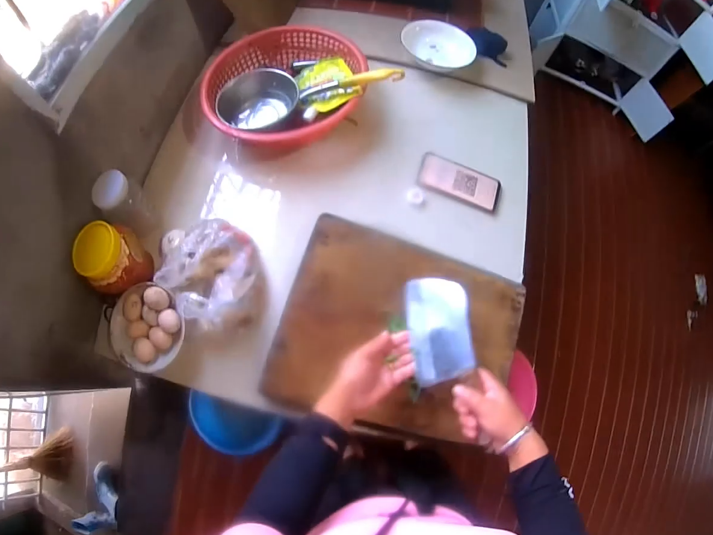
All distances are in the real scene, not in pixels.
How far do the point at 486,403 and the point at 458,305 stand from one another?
13.2 centimetres

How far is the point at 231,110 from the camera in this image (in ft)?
2.242

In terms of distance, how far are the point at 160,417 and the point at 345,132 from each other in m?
1.140

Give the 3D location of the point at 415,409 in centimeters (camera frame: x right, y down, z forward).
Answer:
(9.4, 22.4, 55.3)

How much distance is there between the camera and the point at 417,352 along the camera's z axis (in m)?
0.474

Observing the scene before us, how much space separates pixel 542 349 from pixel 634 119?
145.1 cm

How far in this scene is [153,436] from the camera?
1115mm

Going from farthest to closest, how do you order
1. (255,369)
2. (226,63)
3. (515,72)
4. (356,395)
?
(515,72) > (226,63) > (255,369) > (356,395)

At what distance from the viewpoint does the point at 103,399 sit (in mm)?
1267

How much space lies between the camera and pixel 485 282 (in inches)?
23.82

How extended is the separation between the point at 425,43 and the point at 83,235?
82.3 cm

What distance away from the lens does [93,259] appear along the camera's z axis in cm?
48.4

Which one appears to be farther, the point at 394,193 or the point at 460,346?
the point at 394,193

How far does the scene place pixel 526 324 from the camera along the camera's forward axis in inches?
53.57

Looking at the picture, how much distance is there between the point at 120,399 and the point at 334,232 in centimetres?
130.0

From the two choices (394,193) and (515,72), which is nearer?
(394,193)

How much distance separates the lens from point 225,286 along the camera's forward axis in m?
0.554

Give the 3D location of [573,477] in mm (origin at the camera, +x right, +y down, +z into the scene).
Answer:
(922, 857, 1168)

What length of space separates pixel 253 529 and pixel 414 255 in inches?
18.25

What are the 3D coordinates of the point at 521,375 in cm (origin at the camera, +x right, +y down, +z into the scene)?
(45.6, 28.9, 91.5)

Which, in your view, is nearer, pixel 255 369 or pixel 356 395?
pixel 356 395

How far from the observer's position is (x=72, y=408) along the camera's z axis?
1306 mm

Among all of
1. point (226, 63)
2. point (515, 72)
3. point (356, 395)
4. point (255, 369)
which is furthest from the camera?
point (515, 72)
